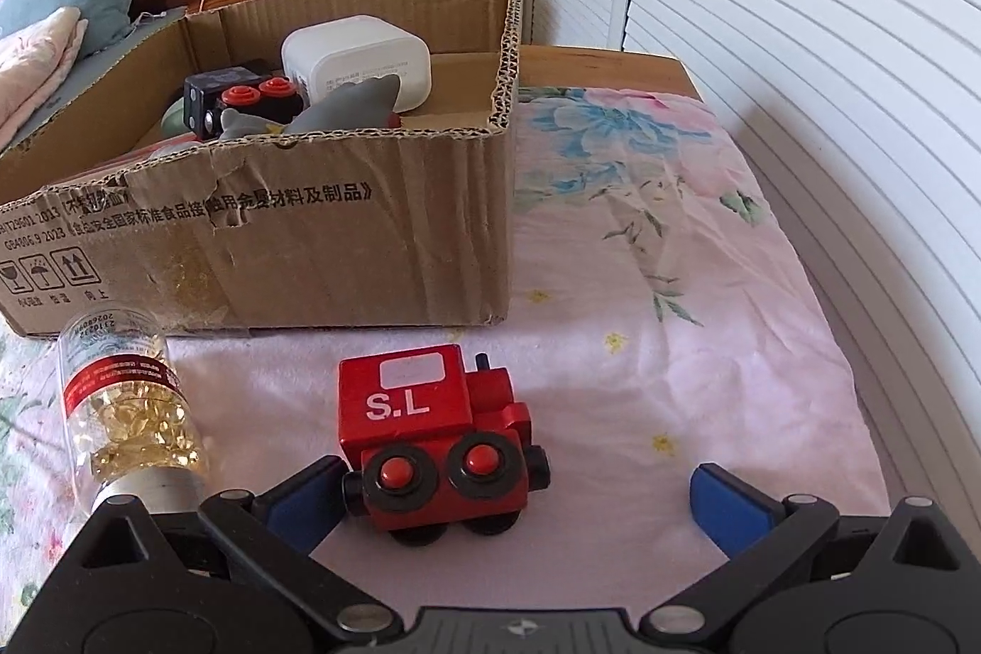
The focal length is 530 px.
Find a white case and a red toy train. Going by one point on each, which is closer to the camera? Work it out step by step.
White case: pixel (353, 50), depth ≈ 21.1 cm
Red toy train: pixel (435, 440), depth ≈ 13.3 cm
Compare the depths: 13.3 < 21.1
Answer: red toy train
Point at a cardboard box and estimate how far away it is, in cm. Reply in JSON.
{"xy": [336, 229], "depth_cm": 14.2}
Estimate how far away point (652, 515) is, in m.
0.144
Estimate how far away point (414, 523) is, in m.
0.126
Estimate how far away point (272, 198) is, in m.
0.132
